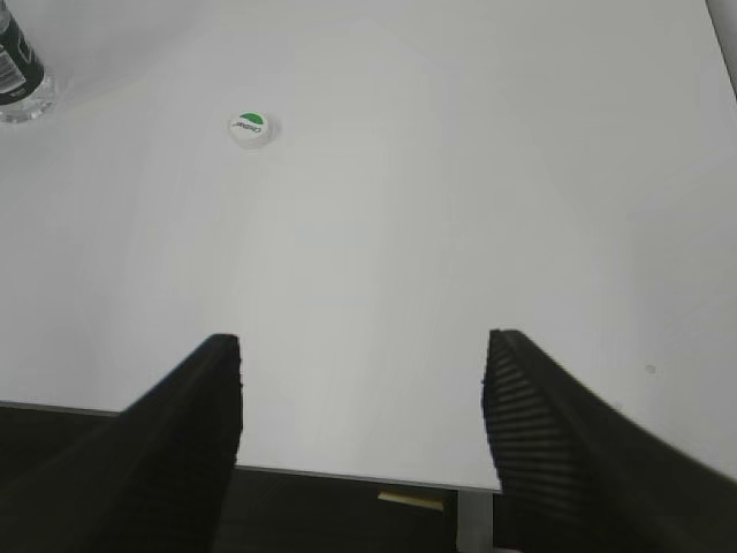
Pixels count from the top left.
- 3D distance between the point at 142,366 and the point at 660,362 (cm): 34.5
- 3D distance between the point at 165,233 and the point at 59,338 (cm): 10.0
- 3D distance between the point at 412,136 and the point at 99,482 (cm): 43.0
